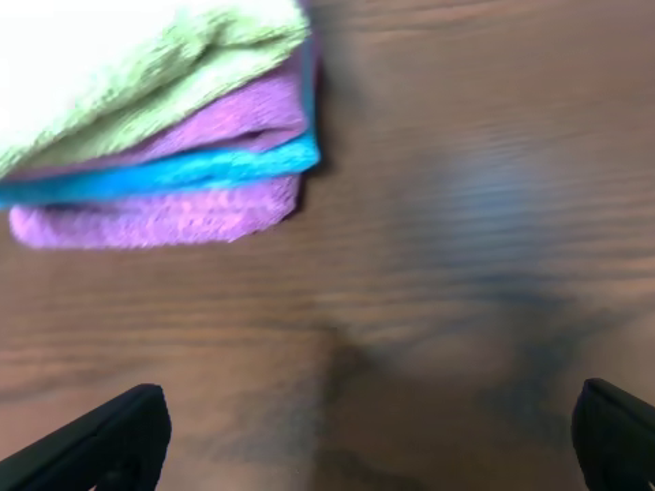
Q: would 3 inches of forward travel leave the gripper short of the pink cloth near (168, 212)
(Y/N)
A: Y
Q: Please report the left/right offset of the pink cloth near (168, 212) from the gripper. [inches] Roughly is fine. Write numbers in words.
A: Four inches left
